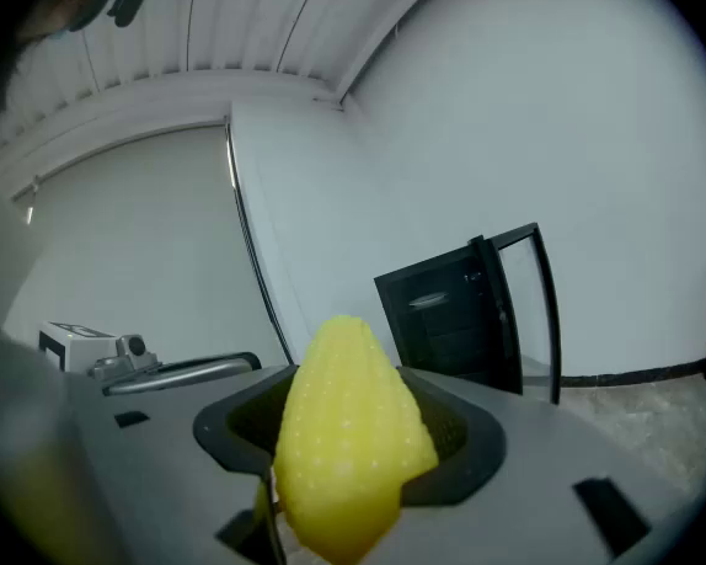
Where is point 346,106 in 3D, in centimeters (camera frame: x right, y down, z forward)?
(-6.1, -167.2, 136.3)

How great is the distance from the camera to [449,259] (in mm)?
543

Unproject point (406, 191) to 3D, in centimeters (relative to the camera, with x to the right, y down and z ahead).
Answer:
(39.5, -66.8, 125.5)

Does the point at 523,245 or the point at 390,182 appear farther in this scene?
the point at 390,182

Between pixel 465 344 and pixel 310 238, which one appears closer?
pixel 465 344

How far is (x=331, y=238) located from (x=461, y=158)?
938 millimetres

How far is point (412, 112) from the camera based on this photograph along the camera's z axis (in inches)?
39.11

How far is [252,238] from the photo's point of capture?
89.2 centimetres

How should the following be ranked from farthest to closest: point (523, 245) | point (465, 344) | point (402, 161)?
point (402, 161)
point (465, 344)
point (523, 245)

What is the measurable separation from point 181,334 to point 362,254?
114.9 centimetres

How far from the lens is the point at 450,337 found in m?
0.84

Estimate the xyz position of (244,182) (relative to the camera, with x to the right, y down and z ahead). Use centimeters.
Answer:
(-59.8, -54.6, 85.9)

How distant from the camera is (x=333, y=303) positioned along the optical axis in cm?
101.6

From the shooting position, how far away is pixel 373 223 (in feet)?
4.20

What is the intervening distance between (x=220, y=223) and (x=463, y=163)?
4.942ft

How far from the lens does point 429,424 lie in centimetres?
6.3

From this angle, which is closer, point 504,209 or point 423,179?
point 504,209

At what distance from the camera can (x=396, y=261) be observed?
132.8cm

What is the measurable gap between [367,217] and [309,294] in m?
0.69

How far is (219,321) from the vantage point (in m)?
0.88

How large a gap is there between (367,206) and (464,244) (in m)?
0.71

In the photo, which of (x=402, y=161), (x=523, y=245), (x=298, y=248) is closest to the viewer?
(x=523, y=245)

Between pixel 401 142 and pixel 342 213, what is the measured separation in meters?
0.72
